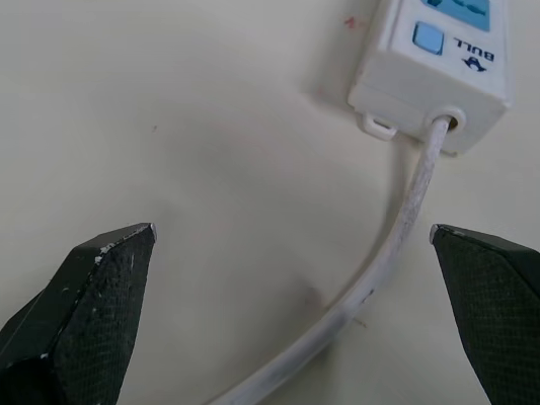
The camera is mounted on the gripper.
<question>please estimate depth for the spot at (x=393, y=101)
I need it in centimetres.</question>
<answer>It's about 16.1 centimetres away.</answer>
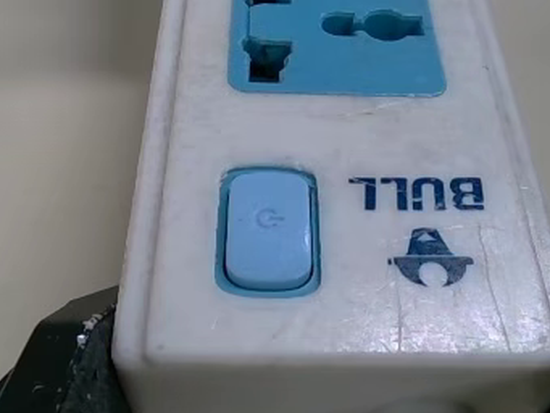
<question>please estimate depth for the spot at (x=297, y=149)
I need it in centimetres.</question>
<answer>It's about 8.9 centimetres away.</answer>
